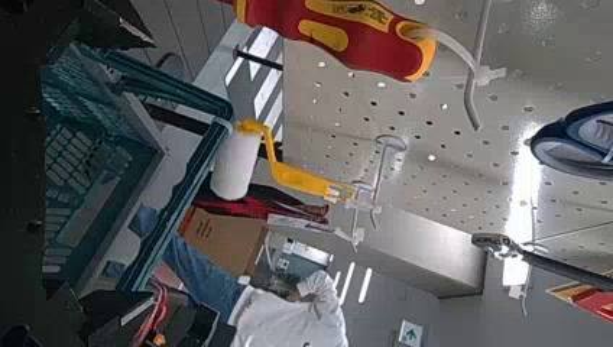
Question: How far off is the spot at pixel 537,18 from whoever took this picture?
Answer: about 19.0 centimeters

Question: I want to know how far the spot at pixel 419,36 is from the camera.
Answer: about 14.0 centimeters

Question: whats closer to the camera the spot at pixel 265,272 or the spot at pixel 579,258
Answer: the spot at pixel 579,258

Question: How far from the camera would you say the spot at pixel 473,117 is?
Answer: about 14.5 centimeters

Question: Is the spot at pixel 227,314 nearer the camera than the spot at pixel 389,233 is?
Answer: yes

